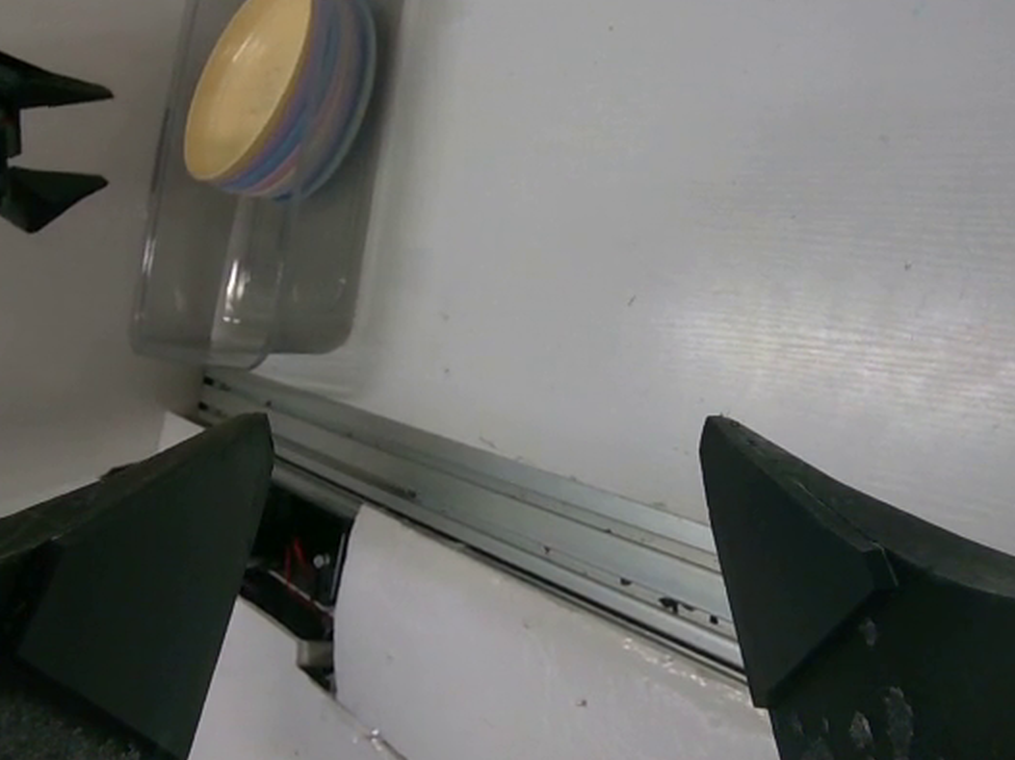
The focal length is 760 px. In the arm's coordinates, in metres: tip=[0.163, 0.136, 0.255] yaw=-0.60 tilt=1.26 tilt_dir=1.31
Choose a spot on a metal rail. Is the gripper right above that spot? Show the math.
Metal rail: at (515, 503)
Where the gripper would land: (915, 480)
Offset right in the picture ≈ -0.237 m
Offset up in the picture ≈ -0.005 m
Picture right, in the arm's axes = (cos(yaw), sin(yaw)) = (cos(-0.60), sin(-0.60)) = (0.825, -0.565)
Picture up, in the arm's axes = (-sin(yaw), cos(yaw)) = (0.565, 0.825)
Move = offset right × picture right + offset up × picture up = -0.237 × (0.825, -0.565) + (-0.005) × (0.565, 0.825) = (-0.198, 0.130) m
New position = tip + move = (0.163, 0.136) + (-0.198, 0.130) = (-0.035, 0.266) m
Length of the move = √((-0.198)² + 0.130²) = 0.237 m
Lined up (within 0.02 m)? 0.237 ≥ 0.02, so no
